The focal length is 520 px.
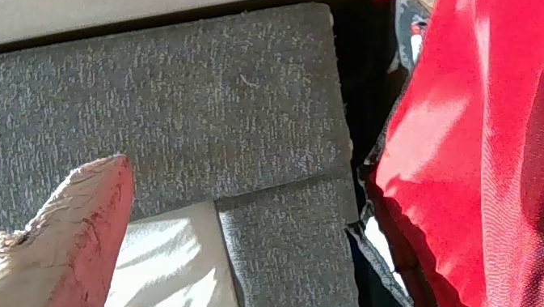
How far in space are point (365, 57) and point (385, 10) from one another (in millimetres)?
71

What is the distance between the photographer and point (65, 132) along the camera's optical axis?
2.448ft

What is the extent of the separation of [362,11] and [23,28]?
17.99 inches

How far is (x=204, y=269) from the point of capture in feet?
2.682

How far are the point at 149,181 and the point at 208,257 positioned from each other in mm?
154

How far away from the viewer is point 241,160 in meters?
0.760

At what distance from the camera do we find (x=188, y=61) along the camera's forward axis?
0.739 meters

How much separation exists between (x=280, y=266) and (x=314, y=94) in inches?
10.82

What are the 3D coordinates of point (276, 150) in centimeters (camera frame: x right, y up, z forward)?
(0.7, 0.3, 75.9)

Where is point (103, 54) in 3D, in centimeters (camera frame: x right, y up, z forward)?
(-22.9, 13.2, 73.3)

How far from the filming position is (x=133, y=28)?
29.84 inches

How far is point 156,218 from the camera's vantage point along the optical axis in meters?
0.807

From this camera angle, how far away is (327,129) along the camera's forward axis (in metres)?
0.757

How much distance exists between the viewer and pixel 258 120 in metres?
0.752

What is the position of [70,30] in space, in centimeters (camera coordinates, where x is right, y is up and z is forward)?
(-27.8, 16.8, 74.8)

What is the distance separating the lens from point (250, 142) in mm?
756

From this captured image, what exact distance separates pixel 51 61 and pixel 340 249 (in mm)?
502

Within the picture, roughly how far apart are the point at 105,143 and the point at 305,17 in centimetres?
33.1
